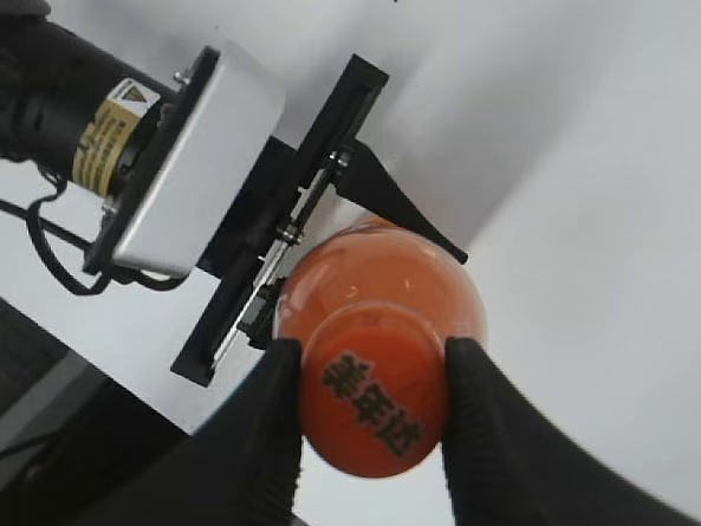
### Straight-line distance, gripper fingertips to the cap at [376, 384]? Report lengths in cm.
About 1.6 cm

